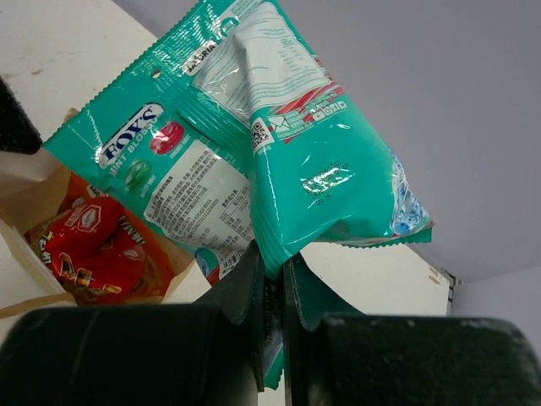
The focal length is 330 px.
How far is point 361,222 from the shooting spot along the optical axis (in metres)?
0.12

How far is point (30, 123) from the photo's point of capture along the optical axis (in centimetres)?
19.9

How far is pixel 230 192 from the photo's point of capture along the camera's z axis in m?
0.15

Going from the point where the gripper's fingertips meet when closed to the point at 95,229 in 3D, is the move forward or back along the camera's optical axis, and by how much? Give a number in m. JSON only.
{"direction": "forward", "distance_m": 0.077}

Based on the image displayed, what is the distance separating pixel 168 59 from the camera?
16.7 cm

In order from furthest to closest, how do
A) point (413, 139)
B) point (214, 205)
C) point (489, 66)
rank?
point (413, 139)
point (489, 66)
point (214, 205)

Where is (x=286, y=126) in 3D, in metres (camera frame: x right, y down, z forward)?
(0.004, -0.033, 0.136)

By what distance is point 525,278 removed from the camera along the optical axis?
0.63 m

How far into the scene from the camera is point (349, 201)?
125 millimetres

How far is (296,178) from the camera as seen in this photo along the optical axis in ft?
0.42

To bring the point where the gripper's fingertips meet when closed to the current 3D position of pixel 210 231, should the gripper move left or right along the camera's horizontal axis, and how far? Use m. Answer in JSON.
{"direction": "left", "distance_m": 0.029}

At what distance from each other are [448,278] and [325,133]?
27.95 inches

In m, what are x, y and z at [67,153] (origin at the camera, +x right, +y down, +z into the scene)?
(-0.103, -0.027, 0.162)

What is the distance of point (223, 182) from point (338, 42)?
1.347ft

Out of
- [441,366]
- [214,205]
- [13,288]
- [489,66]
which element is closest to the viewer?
[441,366]

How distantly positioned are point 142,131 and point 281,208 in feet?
0.28

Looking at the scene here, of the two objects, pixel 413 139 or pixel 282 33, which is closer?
pixel 282 33

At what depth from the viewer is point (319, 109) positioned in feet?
0.46

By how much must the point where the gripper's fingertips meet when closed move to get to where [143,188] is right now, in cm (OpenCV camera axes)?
(-6.3, -2.7, 0.9)

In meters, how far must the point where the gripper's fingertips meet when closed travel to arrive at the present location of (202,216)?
0.04

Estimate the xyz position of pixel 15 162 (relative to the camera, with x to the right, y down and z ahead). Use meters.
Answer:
(-0.169, -0.029, 0.212)

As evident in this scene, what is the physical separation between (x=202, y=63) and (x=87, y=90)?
1.283 ft

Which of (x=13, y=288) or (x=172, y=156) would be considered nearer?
(x=172, y=156)

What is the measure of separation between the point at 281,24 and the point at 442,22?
350mm

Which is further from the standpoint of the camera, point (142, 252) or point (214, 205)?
point (142, 252)

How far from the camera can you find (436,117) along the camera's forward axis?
0.50 metres

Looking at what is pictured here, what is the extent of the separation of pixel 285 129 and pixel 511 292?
2.280ft
